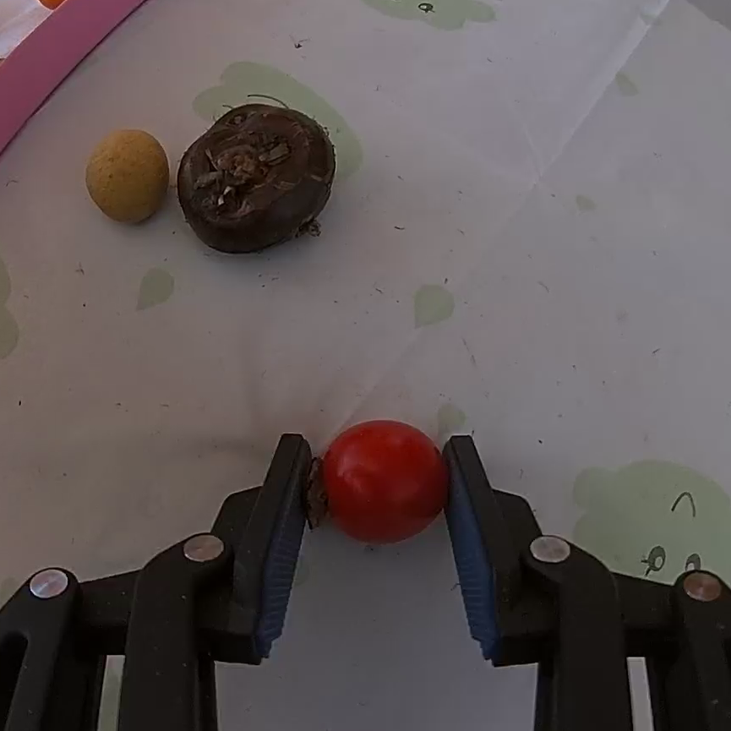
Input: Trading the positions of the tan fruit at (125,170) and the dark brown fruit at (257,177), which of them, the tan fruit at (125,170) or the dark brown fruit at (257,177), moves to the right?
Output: The tan fruit.
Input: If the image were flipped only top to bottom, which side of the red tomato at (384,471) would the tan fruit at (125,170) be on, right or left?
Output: Left.
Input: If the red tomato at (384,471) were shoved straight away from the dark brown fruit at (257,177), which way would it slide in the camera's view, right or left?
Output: Right.
